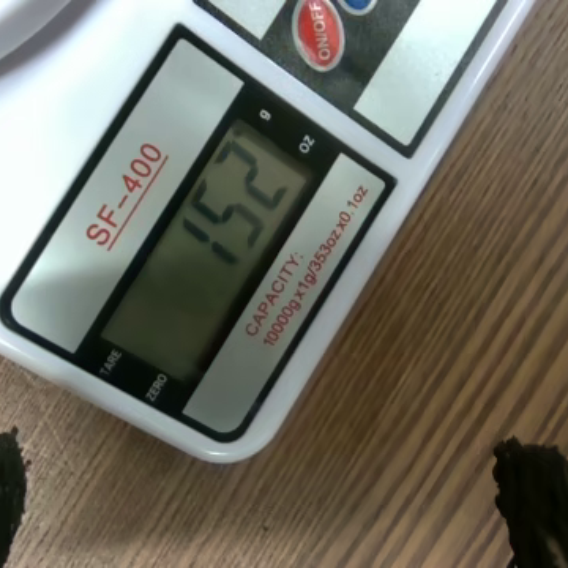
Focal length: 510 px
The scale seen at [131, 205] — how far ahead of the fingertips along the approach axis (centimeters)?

2.6 cm

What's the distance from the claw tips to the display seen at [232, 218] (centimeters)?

4.9 cm

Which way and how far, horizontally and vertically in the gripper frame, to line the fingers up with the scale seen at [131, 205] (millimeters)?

Left by 27 mm, up by 42 mm

